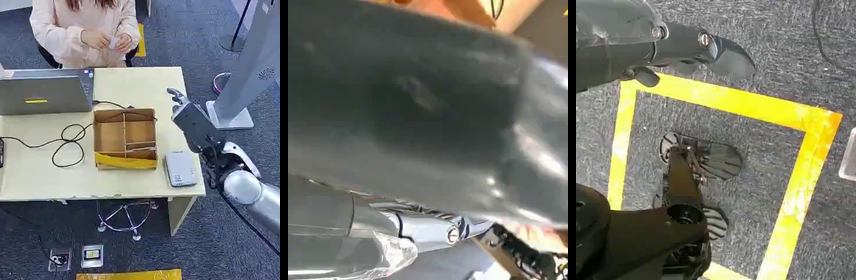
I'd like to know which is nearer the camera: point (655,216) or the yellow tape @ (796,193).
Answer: point (655,216)
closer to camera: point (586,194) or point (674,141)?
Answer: point (586,194)
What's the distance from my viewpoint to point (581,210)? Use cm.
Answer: approximately 19.1 cm
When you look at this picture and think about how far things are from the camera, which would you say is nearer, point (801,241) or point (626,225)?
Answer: point (626,225)
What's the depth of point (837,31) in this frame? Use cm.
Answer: approximately 53.3 cm
